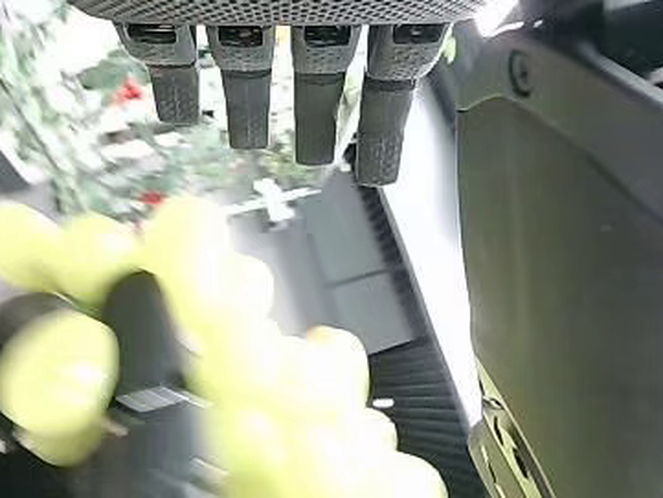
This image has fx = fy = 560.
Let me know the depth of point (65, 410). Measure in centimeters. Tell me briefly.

The depth of point (65, 410) is 10.6 cm.

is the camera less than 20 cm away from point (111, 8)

Yes

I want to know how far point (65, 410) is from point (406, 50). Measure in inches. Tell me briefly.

The Euclidean distance from point (65, 410) to point (406, 50) measures 4.3 in.

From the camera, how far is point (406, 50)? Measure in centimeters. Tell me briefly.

From where the picture was taken, point (406, 50) is about 13.2 cm away.

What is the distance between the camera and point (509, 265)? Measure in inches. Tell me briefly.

From where the picture was taken, point (509, 265) is about 3.3 in away.

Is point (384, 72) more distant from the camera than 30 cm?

No

